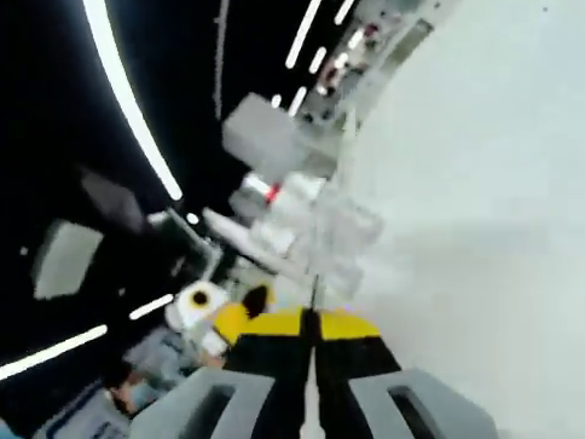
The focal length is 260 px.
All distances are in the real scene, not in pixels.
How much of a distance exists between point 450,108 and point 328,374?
348 millimetres

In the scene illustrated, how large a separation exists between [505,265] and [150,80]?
3464mm

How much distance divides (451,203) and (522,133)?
90mm

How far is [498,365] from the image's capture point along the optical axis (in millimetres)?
80

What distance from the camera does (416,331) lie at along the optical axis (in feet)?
0.51

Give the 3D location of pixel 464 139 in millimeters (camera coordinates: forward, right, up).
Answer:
(212, 176, 80)

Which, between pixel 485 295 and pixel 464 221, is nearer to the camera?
pixel 485 295

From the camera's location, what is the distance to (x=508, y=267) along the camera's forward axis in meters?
0.11

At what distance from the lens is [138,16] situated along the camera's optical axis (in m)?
1.56

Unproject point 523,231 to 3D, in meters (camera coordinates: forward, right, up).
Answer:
(0.105, 0.134, -0.011)

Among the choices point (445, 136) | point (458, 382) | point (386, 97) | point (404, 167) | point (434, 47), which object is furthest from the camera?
point (386, 97)

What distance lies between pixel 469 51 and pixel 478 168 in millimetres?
288

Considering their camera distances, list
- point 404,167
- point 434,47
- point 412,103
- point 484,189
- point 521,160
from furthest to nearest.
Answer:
point 434,47 → point 412,103 → point 404,167 → point 484,189 → point 521,160

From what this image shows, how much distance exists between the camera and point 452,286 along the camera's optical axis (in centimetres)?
14.5

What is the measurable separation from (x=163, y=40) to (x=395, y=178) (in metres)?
3.07

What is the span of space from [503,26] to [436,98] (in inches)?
7.01

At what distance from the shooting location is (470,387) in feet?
0.29

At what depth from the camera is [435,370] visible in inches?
4.61

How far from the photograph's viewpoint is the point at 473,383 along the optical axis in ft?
0.29

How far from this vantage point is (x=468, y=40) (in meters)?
0.30

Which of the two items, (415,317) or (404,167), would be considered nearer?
(415,317)

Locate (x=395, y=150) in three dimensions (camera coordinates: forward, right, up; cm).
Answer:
(40.3, 17.6, 11.6)
